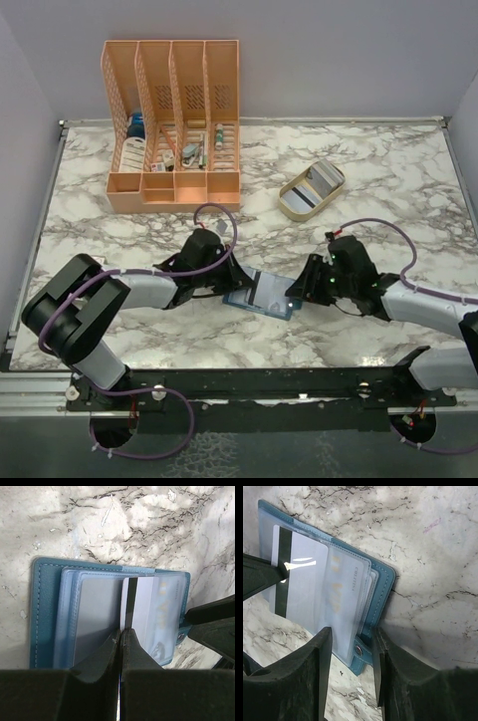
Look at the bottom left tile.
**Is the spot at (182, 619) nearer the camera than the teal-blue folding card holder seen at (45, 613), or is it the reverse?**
The closer one is the teal-blue folding card holder seen at (45, 613).

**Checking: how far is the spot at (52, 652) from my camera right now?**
The depth is 13.0 centimeters.

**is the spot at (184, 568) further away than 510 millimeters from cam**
no

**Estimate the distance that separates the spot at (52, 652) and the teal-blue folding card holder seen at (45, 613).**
Roughly 2.6 centimeters.

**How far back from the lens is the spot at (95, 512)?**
12.8 centimeters from the camera.

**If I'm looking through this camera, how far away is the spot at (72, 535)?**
It's 12.2 centimeters away.

